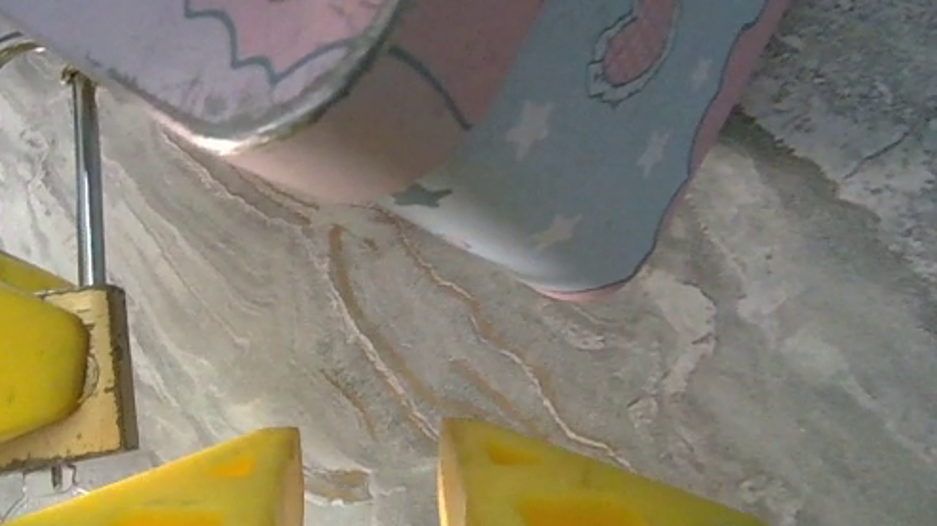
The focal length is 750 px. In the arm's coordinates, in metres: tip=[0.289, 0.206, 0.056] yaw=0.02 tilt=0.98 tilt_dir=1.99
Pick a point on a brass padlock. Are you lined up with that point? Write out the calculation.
Brass padlock: at (101, 430)
Going straight down, the gripper lands at: (492, 469)
Error right in the image ~ -0.042 m
Error up in the image ~ 0.005 m
Image right, in the arm's axes = (cos(yaw), sin(yaw)) = (cos(0.02), sin(0.02)) = (1.000, 0.020)
Image up, in the arm's axes = (-sin(yaw), cos(yaw)) = (-0.020, 1.000)
Move = error right * image right + error up * image up = -0.042 * (1.000, 0.020) + 0.005 * (-0.020, 1.000) = (-0.042, 0.004) m
Goal = tip + move = (0.289, 0.206) + (-0.042, 0.004) = (0.247, 0.210) m
Length of the move = sqrt((-0.042)**2 + 0.004**2) = 0.042 m
Lined up (within 0.02 m)? 0.042 >= 0.02, so no
